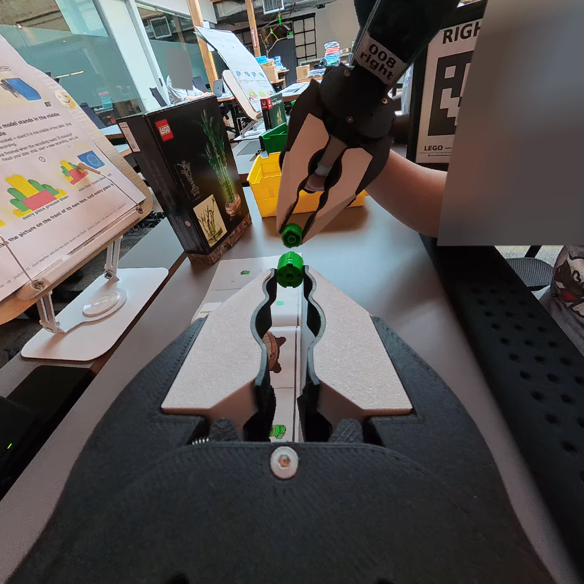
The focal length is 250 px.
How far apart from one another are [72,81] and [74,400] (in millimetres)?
5868

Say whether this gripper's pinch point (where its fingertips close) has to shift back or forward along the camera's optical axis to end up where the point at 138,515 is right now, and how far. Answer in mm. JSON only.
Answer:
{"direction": "back", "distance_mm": 109}

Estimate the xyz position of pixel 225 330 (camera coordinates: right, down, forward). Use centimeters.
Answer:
(-2.4, 1.4, 8.9)

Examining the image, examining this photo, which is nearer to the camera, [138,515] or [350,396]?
[138,515]

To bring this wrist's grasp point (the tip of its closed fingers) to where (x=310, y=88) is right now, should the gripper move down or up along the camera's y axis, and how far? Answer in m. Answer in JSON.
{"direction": "up", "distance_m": 0.158}

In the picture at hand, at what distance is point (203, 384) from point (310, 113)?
0.737ft

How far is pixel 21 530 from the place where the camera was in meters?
0.23

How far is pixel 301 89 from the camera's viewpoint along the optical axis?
1926 millimetres

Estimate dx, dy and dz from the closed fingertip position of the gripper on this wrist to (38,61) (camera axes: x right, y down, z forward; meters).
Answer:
(-3.563, -3.220, 3.291)

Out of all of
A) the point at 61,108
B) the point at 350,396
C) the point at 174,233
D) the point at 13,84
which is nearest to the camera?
the point at 350,396

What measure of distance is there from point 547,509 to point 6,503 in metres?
0.49

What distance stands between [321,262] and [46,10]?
6.21 m

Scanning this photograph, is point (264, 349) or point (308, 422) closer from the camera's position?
point (264, 349)

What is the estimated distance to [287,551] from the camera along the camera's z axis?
40mm

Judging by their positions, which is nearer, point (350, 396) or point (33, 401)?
point (350, 396)

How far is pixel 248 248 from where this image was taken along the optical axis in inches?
21.44

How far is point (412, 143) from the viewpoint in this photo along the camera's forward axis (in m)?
0.66

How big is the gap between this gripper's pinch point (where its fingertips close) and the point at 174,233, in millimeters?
602

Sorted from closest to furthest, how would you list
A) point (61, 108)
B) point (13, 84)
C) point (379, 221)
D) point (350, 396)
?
point (350, 396)
point (13, 84)
point (61, 108)
point (379, 221)

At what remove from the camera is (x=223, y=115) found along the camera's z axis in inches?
179.37

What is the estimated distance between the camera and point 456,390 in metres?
0.27

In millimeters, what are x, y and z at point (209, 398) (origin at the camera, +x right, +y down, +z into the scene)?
(-22, 29, 67)

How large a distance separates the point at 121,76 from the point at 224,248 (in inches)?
254.80

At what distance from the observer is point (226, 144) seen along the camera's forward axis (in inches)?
20.04

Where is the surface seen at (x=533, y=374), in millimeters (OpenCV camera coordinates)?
(246, 84, 250)

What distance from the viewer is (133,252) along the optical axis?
604 millimetres

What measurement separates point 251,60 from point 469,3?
1.23 meters
